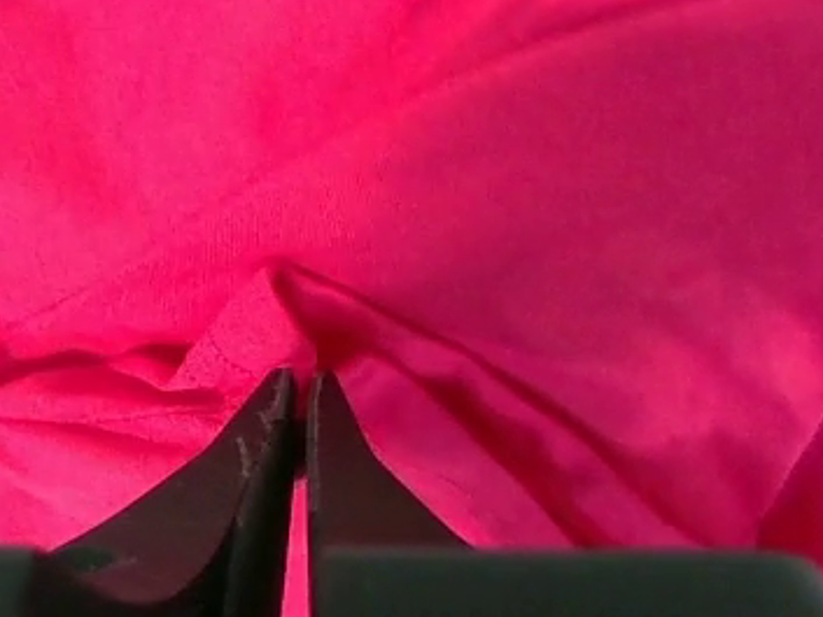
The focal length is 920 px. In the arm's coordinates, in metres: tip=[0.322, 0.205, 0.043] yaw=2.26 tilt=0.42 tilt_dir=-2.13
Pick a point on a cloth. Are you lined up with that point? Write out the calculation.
Cloth: pixel (621, 126)
Going straight down, the gripper lands at: (314, 355)
Gap right in the image ≈ 0.048 m
Gap up in the image ≈ 0.041 m
Image right, in the arm's axes = (cos(yaw), sin(yaw)) = (cos(2.26), sin(2.26)) = (-0.636, 0.772)
Image up, in the arm's axes = (-sin(yaw), cos(yaw)) = (-0.772, -0.636)
Move = gap right × image right + gap up × image up = 0.048 × (-0.636, 0.772) + 0.041 × (-0.772, -0.636) = (-0.062, 0.011) m
New position = tip + move = (0.322, 0.205) + (-0.062, 0.011) = (0.260, 0.216) m
Length of the move = √((-0.062)² + 0.011²) = 0.063 m
Lined up (within 0.02 m)? 0.063 ≥ 0.02, so no
